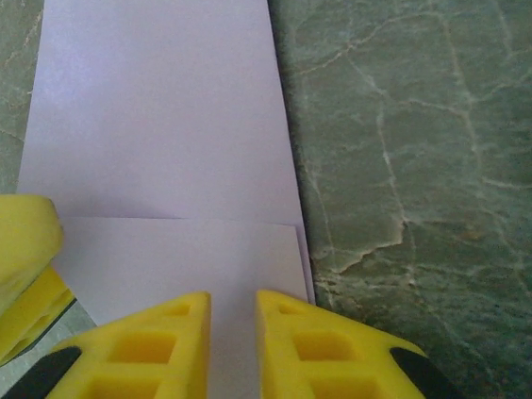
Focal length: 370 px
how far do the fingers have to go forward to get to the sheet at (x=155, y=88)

Around 0.044 metres to go.

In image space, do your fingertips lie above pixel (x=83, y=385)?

Yes.

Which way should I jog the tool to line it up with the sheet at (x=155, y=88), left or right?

Left, judging by the image.

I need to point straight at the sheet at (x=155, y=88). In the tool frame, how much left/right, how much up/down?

Move the gripper 0.024 metres left and 0.046 metres up.

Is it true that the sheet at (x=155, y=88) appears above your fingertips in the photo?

Yes.

